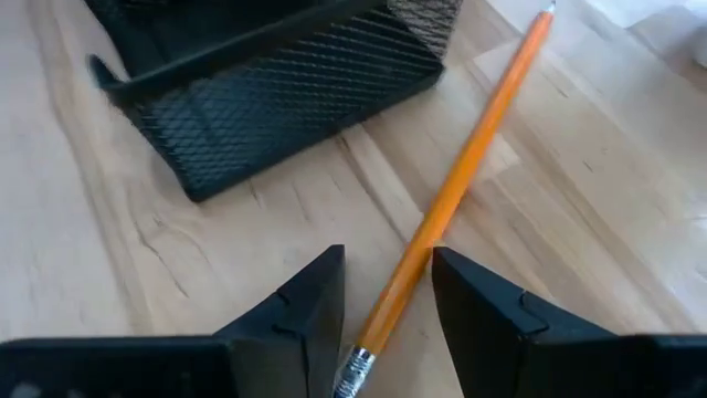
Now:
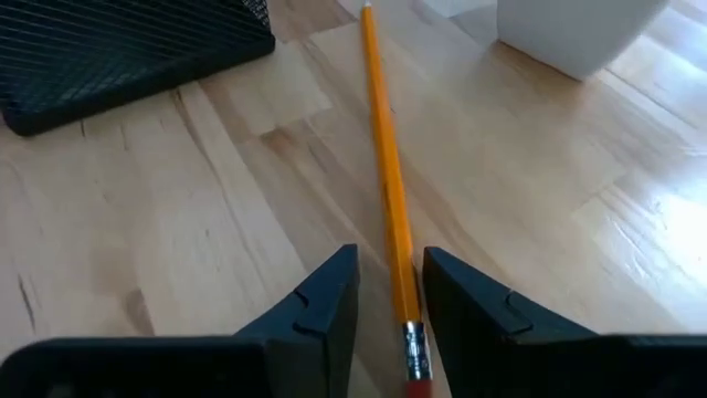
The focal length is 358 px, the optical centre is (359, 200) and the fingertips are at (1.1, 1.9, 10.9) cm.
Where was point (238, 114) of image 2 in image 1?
[413, 166]
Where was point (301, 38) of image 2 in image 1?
[465, 62]
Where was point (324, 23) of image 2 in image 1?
[486, 42]
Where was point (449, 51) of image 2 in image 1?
[630, 73]
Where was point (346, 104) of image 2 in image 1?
[535, 159]
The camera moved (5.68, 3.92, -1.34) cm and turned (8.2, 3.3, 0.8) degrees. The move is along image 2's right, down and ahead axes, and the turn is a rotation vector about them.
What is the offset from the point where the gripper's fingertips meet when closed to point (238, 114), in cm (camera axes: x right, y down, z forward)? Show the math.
In image 1: (413, 166)
Lens distortion: small
Corrected for the turn = (413, 166) rotated by (-8.2, -3.3, -0.8) degrees = (392, 217)
Parallax in x = 392 − 238 = 154 px
Pixels from centre = 392 − 359 = 33 px
Depth = (focal length × move right − pixels from centre × move ahead) ÷ parallax = (358 × 5.68 − 33 × (-1.34)) ÷ 154 = (2033.44 − (-44.22)) ÷ 154 = 2077.66 ÷ 154 = 13.5 cm
Right of the camera = (x − centre x) × depth ÷ focal length = (238 − 359) × 13.5 ÷ 358 = -4.6 cm
Down from the camera = (y − centre y) × depth ÷ focal length = (114 − 200) × 13.5 ÷ 358 = -3.2 cm
Offset = (right, down, depth) − fingertips = (-4.6, -3.2, 13.5) − (1.1, 1.9, 10.9) = (-5.7, -5.1, 2.6) cm
Would the fingertips close on that exact spot? no
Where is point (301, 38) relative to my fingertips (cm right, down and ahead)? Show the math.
In image 1: (465, 62)
Lens distortion: small
Corrected for the turn = (465, 62) rotated by (-8.2, -3.3, -0.8) degrees = (437, 118)
Parallax in x = 437 − 301 = 136 px
Pixels from centre = 437 − 359 = 78 px
Depth = (focal length × move right − pixels from centre × move ahead) ÷ parallax = (358 × 5.68 − 78 × (-1.34)) ÷ 136 = (2033.44 − (-104.52)) ÷ 136 = 2137.96 ÷ 136 = 15.7 cm
Right of the camera = (x − centre x) × depth ÷ focal length = (301 − 359) × 15.7 ÷ 358 = -2.5 cm
Down from the camera = (y − centre y) × depth ÷ focal length = (38 − 200) × 15.7 ÷ 358 = -7.1 cm
Offset = (right, down, depth) − fingertips = (-2.5, -7.1, 15.7) − (1.1, 1.9, 10.9) = (-3.6, -9.0, 4.8) cm
Would the fingertips close on that exact spot? no
